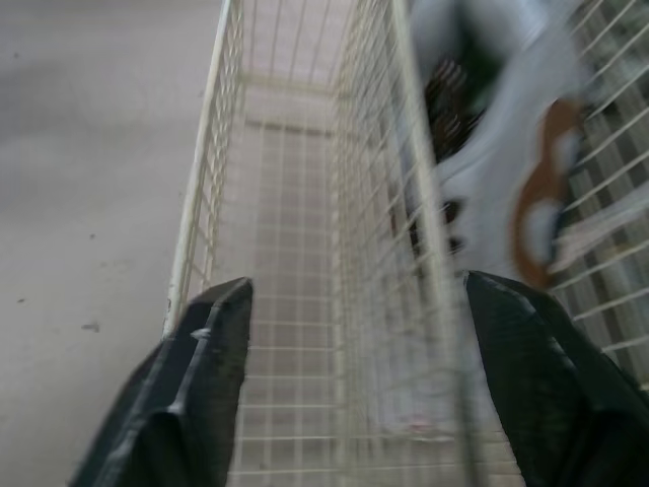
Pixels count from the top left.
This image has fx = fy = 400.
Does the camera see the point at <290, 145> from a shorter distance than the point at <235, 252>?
No.
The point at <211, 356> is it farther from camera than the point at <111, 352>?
No.
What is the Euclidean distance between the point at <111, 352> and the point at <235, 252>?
0.083 m.
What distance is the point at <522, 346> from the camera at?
0.075 m.
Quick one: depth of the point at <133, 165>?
0.247 m.
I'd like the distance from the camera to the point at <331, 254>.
0.250 m.
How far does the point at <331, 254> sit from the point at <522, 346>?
0.179 m.
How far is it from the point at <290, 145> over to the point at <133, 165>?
0.103 m.
